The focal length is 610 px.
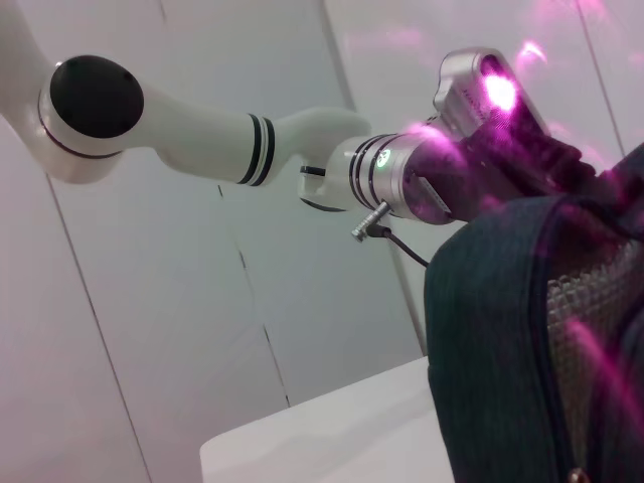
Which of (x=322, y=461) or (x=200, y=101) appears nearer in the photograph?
(x=322, y=461)

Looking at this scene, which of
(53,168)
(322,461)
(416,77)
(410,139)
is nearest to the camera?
(410,139)

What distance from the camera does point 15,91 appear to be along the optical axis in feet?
1.402

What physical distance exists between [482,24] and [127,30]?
0.906 metres

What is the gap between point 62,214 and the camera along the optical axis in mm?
1427

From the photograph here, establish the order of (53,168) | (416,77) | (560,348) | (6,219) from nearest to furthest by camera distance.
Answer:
(560,348)
(53,168)
(416,77)
(6,219)

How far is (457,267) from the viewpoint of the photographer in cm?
21.1

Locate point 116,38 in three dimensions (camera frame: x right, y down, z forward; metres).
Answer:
(-0.498, -0.482, 1.443)

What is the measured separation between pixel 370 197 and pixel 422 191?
0.061 meters

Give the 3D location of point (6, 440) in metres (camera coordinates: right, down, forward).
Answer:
(-0.726, 0.443, 1.386)

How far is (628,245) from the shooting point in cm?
21.0

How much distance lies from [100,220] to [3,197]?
216 mm

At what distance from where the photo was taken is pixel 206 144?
18.75 inches

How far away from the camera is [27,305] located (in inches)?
55.27

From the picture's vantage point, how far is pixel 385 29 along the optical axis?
119.4 cm

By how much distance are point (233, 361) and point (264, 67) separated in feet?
2.338

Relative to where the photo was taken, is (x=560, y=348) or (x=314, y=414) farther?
(x=314, y=414)

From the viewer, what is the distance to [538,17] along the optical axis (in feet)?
2.588

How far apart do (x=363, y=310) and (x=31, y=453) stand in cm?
82.8

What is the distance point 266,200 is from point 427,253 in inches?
16.34

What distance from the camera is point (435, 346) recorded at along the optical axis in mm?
214

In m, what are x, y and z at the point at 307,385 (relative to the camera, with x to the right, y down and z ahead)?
(-0.052, 0.345, 1.483)

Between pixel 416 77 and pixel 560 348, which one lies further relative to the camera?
pixel 416 77
